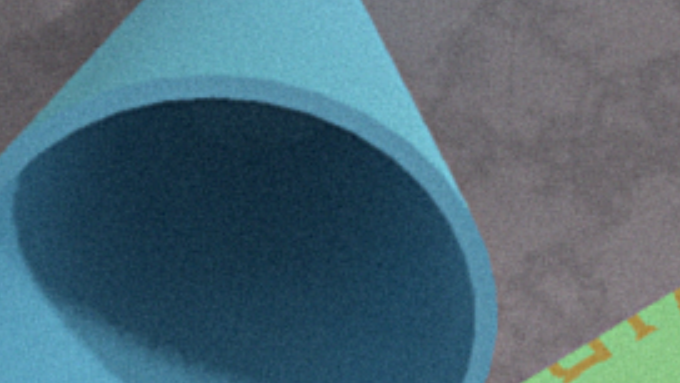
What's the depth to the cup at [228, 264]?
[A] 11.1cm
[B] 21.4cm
[B] 21.4cm
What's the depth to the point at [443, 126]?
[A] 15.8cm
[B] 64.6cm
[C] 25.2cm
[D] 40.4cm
[C] 25.2cm
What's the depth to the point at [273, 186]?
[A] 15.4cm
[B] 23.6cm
[B] 23.6cm
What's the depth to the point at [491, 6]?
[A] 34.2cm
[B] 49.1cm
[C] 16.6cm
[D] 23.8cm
[D] 23.8cm
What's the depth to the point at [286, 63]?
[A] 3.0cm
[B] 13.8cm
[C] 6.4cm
[B] 13.8cm
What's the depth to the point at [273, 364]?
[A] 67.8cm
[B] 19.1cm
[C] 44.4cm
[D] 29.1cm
[B] 19.1cm
